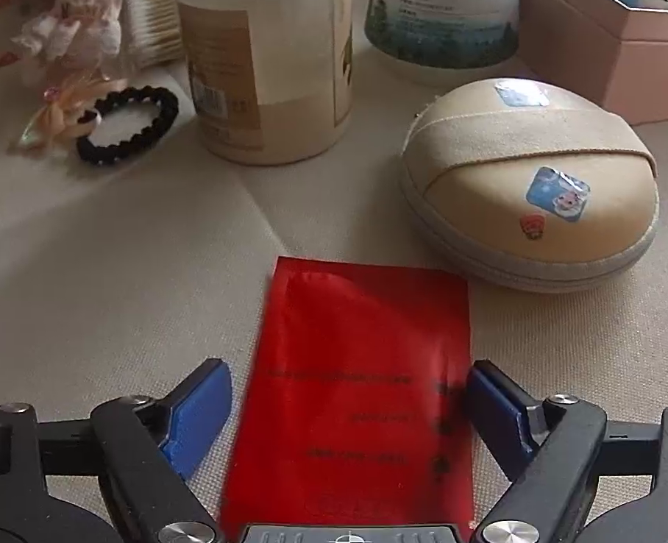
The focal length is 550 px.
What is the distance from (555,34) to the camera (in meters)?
0.256

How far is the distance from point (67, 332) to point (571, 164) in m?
0.187

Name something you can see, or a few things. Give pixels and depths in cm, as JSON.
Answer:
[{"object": "red packet", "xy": [357, 389], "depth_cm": 16.3}]

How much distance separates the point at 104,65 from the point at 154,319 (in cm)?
16.5

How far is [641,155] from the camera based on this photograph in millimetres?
182

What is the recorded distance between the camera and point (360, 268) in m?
0.193

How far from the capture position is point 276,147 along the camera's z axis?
0.747ft

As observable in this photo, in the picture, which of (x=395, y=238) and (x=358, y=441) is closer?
(x=358, y=441)

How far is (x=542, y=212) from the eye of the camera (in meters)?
0.164

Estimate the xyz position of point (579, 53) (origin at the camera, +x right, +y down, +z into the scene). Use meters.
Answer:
(0.124, -0.109, 0.242)

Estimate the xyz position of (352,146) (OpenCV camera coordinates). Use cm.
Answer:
(0.8, -5.6, 24.3)

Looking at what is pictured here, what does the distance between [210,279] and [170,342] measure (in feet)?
0.094

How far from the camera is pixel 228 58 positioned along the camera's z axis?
19.6 centimetres

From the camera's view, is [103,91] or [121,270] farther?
[103,91]

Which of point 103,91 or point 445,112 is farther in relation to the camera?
point 103,91

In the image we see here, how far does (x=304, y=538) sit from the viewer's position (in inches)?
2.51

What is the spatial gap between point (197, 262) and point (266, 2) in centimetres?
9.8

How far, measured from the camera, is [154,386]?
0.167 meters
